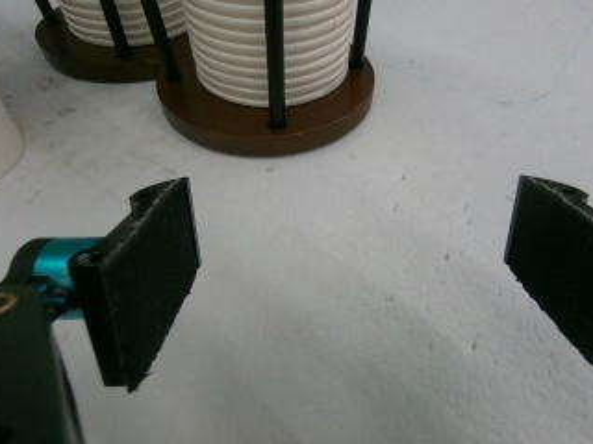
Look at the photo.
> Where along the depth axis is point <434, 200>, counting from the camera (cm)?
Roughly 15.8 cm.
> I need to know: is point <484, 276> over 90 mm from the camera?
Yes
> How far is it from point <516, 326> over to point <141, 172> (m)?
~0.152 m
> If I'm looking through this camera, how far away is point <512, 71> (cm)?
22.5 cm.
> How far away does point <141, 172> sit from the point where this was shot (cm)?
Somewhere near 17.2 cm.
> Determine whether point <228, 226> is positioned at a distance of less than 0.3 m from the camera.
Yes
